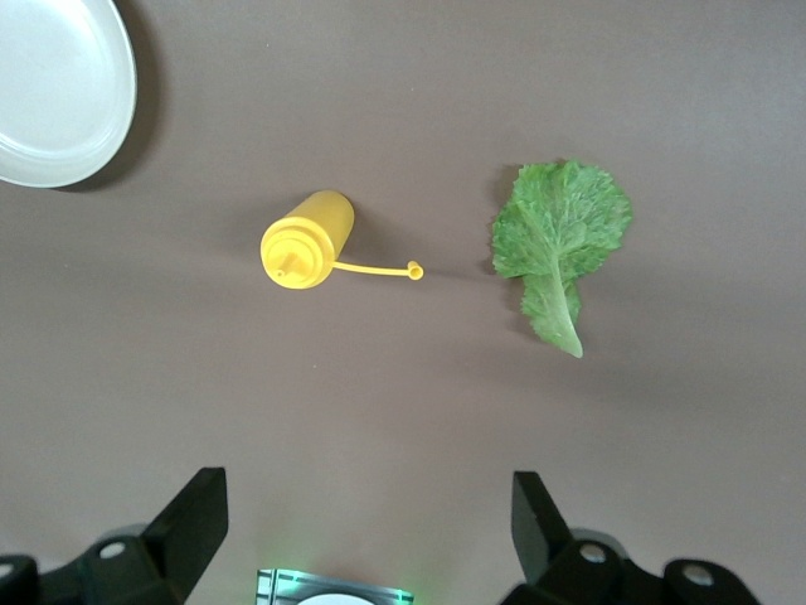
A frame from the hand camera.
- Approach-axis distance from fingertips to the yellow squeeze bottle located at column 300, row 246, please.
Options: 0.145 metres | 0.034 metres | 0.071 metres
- 0.145 metres
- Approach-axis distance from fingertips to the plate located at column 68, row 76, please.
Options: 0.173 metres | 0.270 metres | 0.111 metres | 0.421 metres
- 0.270 metres
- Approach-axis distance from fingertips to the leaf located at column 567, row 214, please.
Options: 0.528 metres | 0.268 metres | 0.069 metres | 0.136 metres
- 0.268 metres
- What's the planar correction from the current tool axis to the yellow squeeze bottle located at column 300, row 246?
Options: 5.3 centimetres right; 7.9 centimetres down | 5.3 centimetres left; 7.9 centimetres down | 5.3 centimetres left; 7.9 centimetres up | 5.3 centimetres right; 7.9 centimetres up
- 5.3 centimetres left; 7.9 centimetres up
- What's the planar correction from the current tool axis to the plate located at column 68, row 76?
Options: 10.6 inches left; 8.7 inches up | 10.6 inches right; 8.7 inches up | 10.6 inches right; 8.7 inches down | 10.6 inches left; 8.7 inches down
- 10.6 inches left; 8.7 inches up
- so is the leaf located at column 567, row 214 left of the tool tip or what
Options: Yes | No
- No
